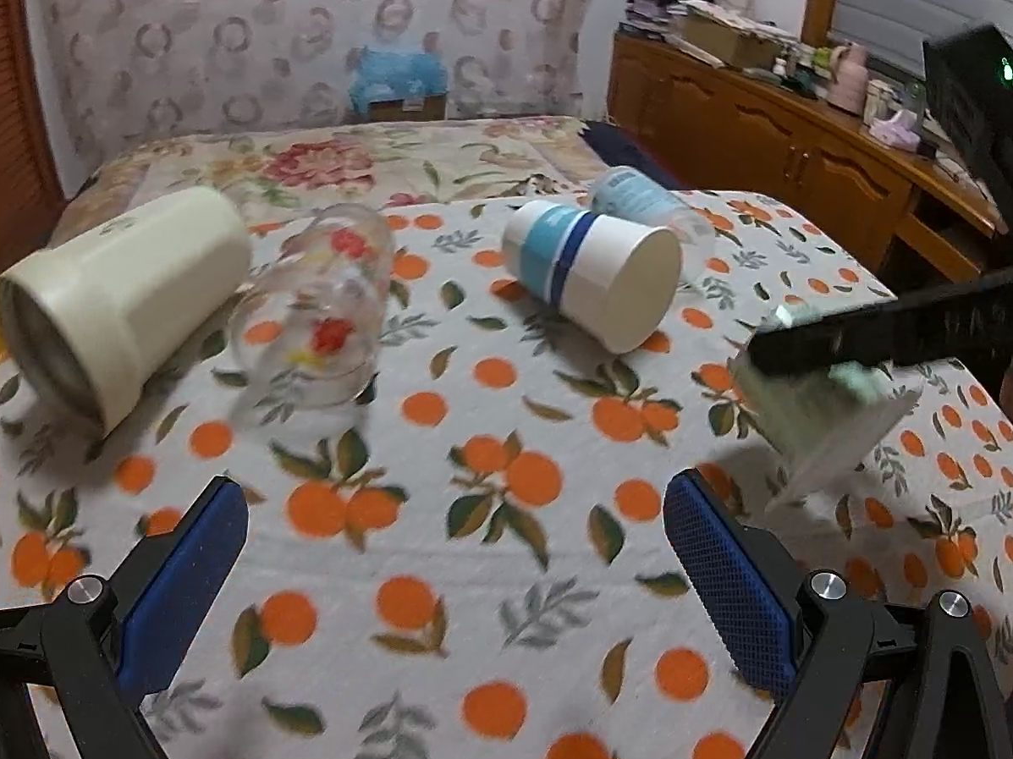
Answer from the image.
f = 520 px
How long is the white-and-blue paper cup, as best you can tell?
It measures roughly 10.1 centimeters.
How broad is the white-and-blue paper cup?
It's about 6.0 centimeters across.
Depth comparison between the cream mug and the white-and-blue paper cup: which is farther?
The white-and-blue paper cup is further.
